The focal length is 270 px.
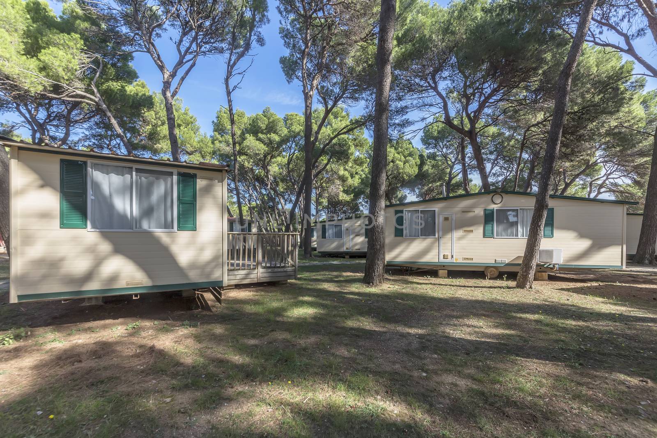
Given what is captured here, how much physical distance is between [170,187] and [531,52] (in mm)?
12266

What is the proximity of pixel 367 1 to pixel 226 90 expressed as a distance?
7.27m

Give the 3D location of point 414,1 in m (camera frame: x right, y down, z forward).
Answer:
(3.49, -8.85, 11.12)

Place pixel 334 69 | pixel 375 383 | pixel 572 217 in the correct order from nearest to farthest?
1. pixel 375 383
2. pixel 572 217
3. pixel 334 69

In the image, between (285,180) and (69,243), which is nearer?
(69,243)

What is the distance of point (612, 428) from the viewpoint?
206 cm

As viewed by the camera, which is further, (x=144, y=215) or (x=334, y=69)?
(x=334, y=69)

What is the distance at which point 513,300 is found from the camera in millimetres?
5848

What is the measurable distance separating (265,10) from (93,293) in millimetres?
13855

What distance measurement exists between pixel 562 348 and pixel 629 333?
152 cm

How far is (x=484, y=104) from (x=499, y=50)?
7.56ft

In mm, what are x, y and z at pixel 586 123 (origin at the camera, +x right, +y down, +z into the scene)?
(10453, -3858, 11102)

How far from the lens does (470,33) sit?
1034 cm

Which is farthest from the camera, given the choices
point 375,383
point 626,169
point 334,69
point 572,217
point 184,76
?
point 626,169

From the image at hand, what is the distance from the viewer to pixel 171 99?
1048 centimetres

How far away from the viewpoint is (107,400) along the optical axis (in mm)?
2375

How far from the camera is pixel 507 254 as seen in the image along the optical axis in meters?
8.20

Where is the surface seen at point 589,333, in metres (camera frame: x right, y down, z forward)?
(3.75, 1.65, 3.94)

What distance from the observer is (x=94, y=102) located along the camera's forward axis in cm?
1037

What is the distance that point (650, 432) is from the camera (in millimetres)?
2023

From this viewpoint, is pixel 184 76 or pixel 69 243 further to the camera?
pixel 184 76

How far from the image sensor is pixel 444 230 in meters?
8.78

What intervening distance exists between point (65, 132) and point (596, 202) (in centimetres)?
1987
